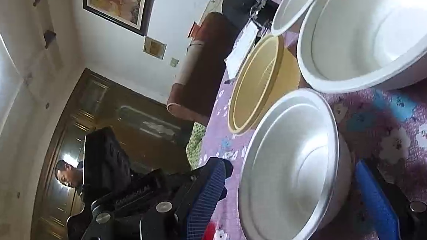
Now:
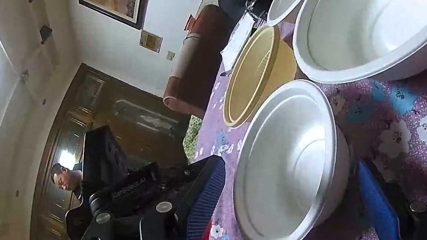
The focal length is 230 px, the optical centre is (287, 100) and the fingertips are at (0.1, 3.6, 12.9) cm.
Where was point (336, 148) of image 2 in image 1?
[338, 155]
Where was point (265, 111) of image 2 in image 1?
[269, 119]
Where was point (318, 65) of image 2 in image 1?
[322, 74]
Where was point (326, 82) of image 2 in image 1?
[329, 91]
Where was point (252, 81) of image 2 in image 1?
[256, 89]
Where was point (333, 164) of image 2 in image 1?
[336, 170]
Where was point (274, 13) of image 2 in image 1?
[278, 22]
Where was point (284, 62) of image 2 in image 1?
[288, 71]
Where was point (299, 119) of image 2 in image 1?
[302, 127]
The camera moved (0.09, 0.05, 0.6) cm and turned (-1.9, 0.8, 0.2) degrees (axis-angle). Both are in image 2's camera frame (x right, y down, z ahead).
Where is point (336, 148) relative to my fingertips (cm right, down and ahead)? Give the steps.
In image 1: (338, 155)
Lens distortion: small
With the camera's turn undone = (338, 155) rotated by (1.9, -0.8, -0.2) degrees = (334, 147)
Parallax in x = 334 - 336 = -2 px, too small to triangulate
Estimated depth ≈ 11.8 cm
Right of the camera ≈ 2.6 cm
Down from the camera ≈ 2.6 cm
From the fingertips = (right, down, depth) - fingertips = (2.6, 2.6, 11.8) - (0.1, 3.6, 12.9) = (2.5, -1.0, -1.1) cm
Would the fingertips close on that exact spot? maybe
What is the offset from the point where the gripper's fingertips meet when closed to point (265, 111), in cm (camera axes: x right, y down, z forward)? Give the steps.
In image 1: (269, 119)
Lens distortion: small
With the camera's turn undone = (269, 119) rotated by (1.9, -0.8, -0.2) degrees = (266, 111)
Parallax in x = 266 - 265 = 1 px, too small to triangulate
Estimated depth ≈ 20.1 cm
Right of the camera = (x - centre x) · depth / focal length = (265 - 287) · 20.1 / 230 = -1.9 cm
Down from the camera = (y - centre y) · depth / focal length = (111 - 100) · 20.1 / 230 = 1.0 cm
From the fingertips = (right, down, depth) - fingertips = (-1.9, 1.0, 20.1) - (0.1, 3.6, 12.9) = (-2.0, -2.6, 7.2) cm
Would the fingertips close on that exact spot? no
